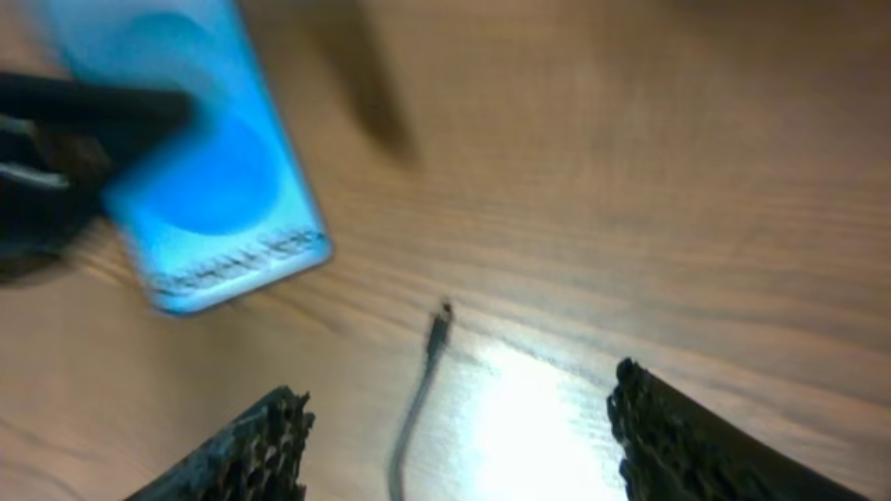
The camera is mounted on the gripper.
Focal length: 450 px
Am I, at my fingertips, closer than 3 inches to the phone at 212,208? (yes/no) no
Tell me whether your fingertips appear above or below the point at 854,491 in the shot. above
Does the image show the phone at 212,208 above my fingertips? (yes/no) yes
